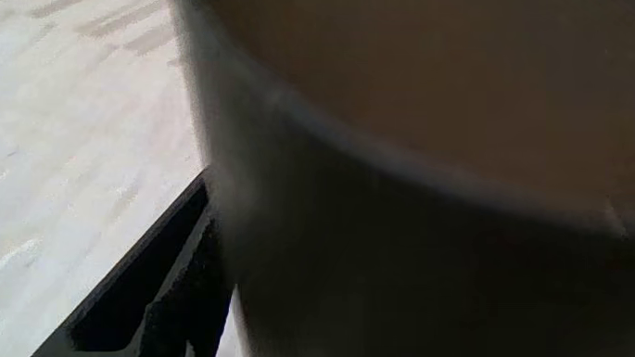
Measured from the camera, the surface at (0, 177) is 23.0 centimeters away.
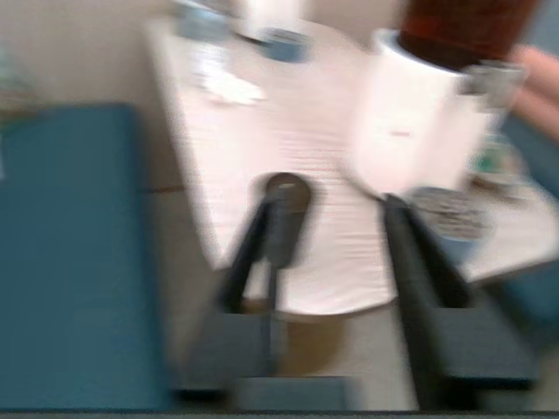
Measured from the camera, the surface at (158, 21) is 134.5 centimeters away.
